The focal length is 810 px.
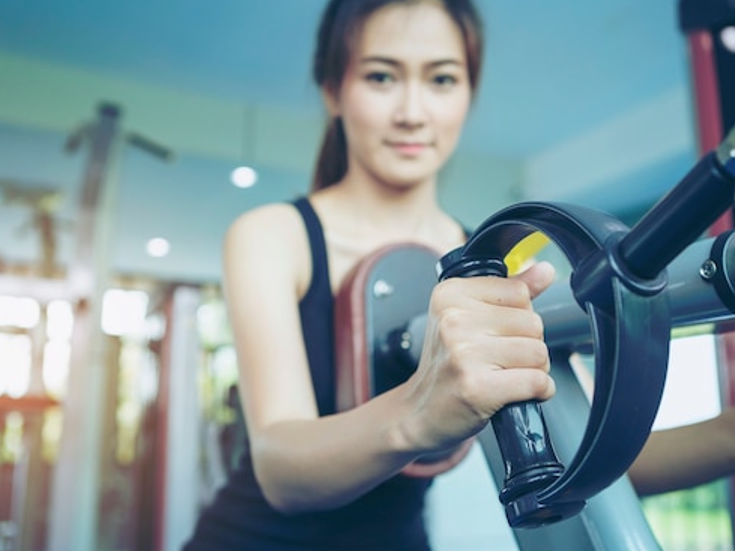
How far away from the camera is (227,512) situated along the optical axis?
69cm

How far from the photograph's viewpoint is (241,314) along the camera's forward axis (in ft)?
1.97

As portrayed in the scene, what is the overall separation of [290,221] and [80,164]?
7.95 feet

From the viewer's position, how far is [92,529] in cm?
266

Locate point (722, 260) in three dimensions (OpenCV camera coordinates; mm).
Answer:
(133, -6, 307)

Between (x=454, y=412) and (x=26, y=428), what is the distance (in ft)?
8.20

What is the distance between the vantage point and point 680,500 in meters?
3.49

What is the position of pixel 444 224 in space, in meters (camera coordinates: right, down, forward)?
(0.07, -0.05, 0.77)

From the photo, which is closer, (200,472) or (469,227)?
(469,227)

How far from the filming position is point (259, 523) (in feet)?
2.13

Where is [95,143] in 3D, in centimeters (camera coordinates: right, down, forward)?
(-84, -41, 249)

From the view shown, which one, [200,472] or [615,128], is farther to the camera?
[615,128]

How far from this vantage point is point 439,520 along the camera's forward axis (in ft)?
9.52

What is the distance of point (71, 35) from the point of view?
2.46 metres

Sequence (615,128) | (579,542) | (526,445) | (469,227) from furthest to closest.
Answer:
1. (615,128)
2. (469,227)
3. (579,542)
4. (526,445)

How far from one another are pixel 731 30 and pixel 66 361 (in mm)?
1930

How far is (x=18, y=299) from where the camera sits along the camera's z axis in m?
2.32

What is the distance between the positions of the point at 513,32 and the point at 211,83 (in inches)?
38.4

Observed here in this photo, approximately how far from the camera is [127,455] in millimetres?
2730

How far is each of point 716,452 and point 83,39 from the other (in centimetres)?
242

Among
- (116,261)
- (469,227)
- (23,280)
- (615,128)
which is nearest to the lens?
(469,227)

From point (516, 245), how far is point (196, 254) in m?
2.41
